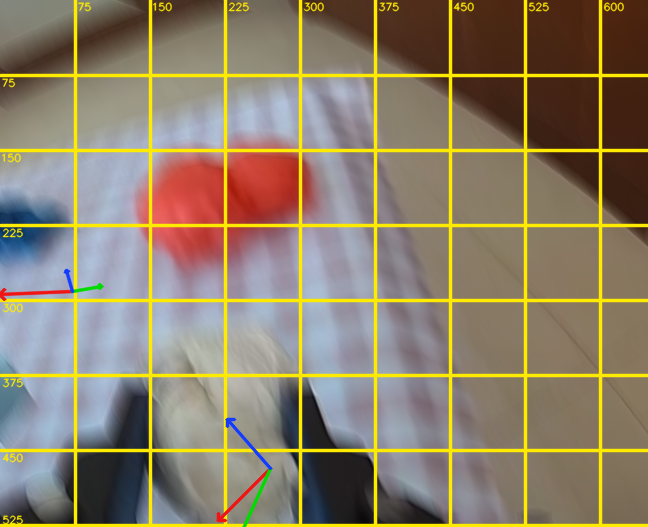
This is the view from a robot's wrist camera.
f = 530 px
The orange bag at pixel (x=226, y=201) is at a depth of 0.286 meters.
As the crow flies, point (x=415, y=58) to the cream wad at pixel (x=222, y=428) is 1.488 meters.
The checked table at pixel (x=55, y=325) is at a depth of 0.295 meters.
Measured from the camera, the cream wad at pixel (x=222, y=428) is 0.098 meters away.
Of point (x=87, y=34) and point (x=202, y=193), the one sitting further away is point (x=87, y=34).
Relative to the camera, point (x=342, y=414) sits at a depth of 0.222 meters.
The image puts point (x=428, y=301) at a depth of 0.296 meters.
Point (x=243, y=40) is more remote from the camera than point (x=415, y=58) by 0.540 meters.
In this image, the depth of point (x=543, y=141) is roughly 1.051 meters.
